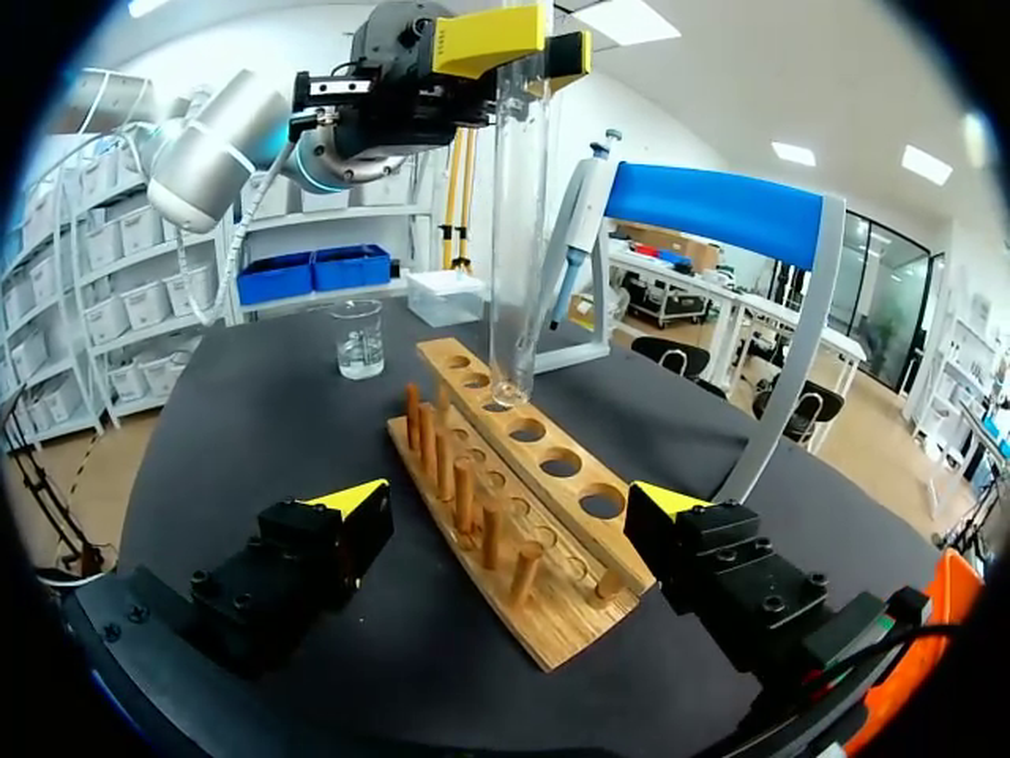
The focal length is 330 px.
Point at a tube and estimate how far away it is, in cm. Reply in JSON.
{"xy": [524, 87], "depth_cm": 9.0}
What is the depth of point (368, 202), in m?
1.435
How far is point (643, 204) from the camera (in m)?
0.278
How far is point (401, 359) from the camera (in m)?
0.427
